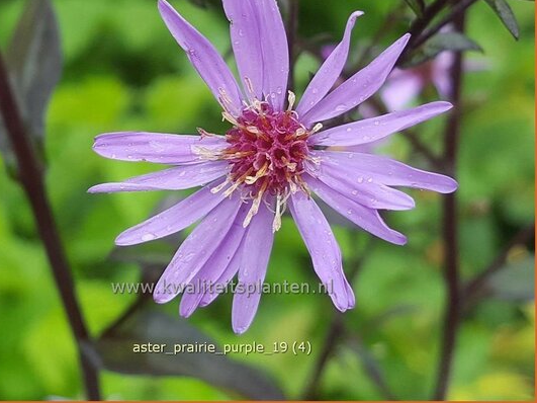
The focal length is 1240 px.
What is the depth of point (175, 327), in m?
0.151
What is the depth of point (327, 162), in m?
0.119
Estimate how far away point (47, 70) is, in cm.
15.5
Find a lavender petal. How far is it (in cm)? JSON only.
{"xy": [271, 39], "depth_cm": 11.5}
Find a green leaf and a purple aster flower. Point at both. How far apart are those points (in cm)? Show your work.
Green leaf: pixel (30, 69), depth: about 15.6 cm
Purple aster flower: pixel (268, 157), depth: about 12.4 cm
Gap in the image plane: about 3.1 cm
Depth gap = 15.6 - 12.4 = 3.2 cm
Total distance = sqrt(gap in the image plane^2 + depth gap^2) = sqrt(3.1^2 + 3.2^2) = 4.5 cm
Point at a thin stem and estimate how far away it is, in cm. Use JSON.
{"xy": [453, 220], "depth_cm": 16.5}
